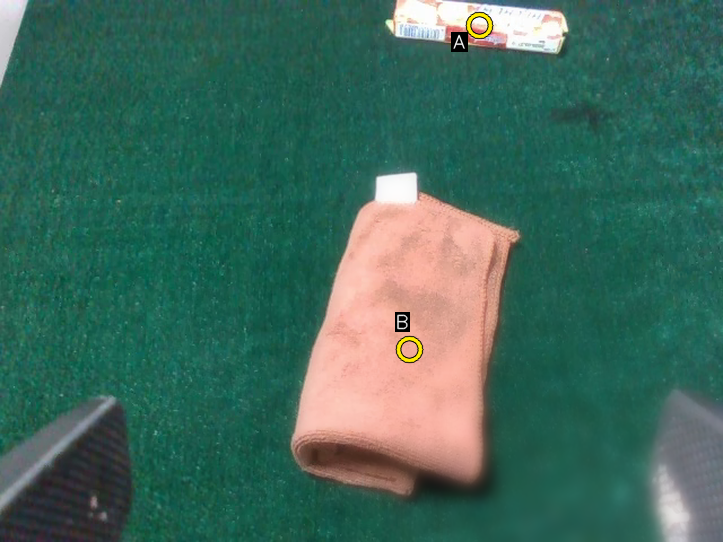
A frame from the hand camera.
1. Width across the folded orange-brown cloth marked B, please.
0.097 metres
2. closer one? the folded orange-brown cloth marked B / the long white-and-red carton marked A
the folded orange-brown cloth
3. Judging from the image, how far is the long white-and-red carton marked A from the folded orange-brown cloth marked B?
0.281 metres
